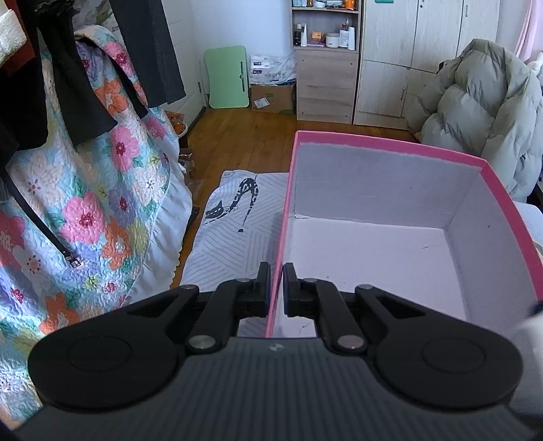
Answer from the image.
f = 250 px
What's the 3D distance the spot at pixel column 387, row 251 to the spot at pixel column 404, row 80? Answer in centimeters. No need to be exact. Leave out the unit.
180
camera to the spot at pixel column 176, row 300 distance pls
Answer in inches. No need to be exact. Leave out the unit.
3
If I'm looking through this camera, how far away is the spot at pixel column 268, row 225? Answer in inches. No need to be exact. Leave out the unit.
11
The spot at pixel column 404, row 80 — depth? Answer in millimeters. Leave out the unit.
1490
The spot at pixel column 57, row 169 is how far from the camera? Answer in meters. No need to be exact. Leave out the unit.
0.44
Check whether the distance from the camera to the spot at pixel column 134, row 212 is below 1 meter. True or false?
True.
